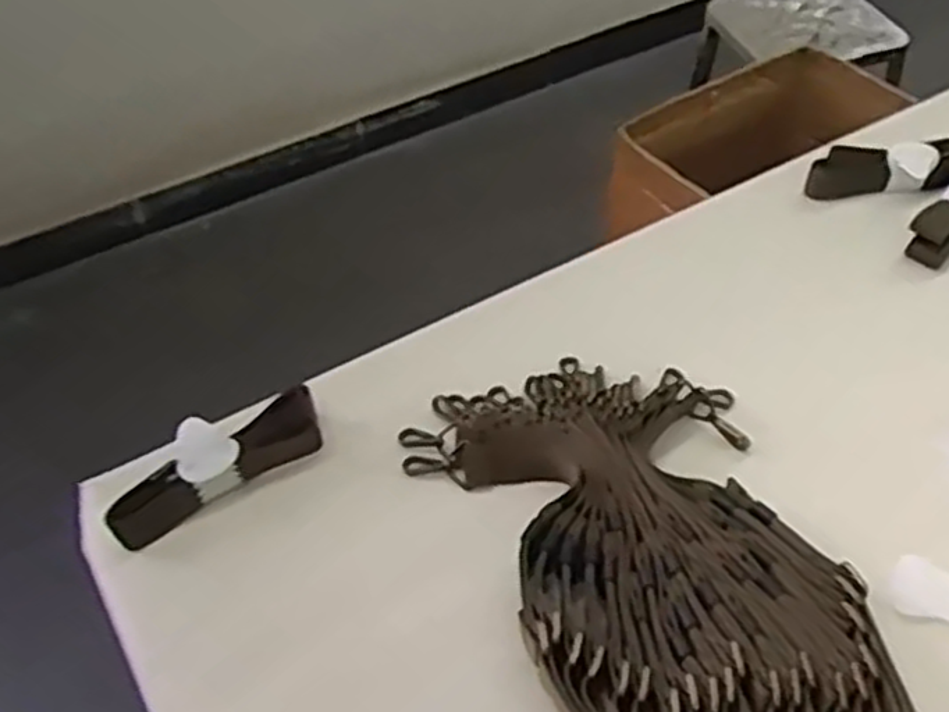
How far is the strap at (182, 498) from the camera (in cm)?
80.6
